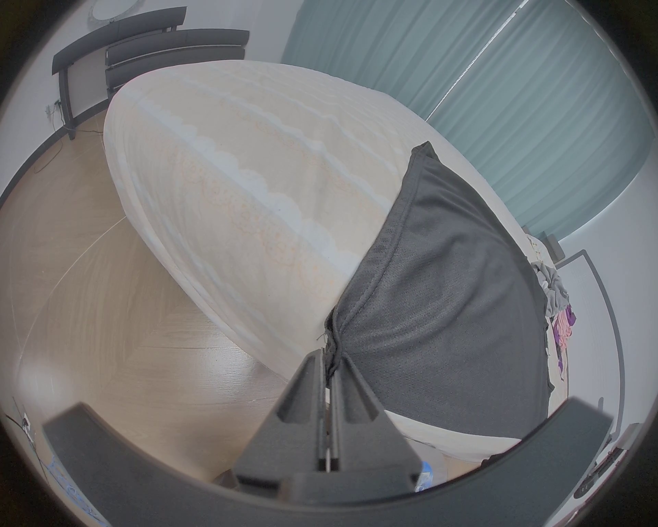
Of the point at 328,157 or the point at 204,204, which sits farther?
the point at 328,157

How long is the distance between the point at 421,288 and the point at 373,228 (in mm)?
54

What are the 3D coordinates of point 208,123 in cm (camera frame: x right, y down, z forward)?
(-10.3, -12.1, 11.0)

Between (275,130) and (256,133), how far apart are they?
19mm

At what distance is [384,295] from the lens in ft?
0.34

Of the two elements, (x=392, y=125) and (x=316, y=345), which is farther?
(x=392, y=125)

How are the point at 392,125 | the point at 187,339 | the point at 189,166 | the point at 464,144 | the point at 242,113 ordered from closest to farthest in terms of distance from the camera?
the point at 189,166 < the point at 242,113 < the point at 392,125 < the point at 187,339 < the point at 464,144

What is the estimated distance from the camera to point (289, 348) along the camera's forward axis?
0.12 metres

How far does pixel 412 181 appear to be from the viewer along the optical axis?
18.9 centimetres

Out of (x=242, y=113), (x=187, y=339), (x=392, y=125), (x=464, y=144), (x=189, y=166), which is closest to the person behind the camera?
(x=189, y=166)

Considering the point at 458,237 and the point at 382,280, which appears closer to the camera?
the point at 382,280

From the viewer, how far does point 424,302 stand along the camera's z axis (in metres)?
0.11

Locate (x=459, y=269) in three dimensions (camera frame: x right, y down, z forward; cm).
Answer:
(11.7, 0.5, 13.6)

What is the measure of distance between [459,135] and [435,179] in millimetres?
1508

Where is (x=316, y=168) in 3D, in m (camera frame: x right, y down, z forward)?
(-0.008, -0.074, 0.130)

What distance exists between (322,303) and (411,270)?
0.07 m

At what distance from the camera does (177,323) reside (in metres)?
0.36

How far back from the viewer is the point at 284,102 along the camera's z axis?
0.558ft

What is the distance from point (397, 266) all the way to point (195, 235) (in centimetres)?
13.7

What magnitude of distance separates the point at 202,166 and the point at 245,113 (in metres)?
0.09

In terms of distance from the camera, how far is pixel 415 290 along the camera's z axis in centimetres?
11.1

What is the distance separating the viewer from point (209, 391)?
325 millimetres

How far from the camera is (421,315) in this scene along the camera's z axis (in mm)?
106
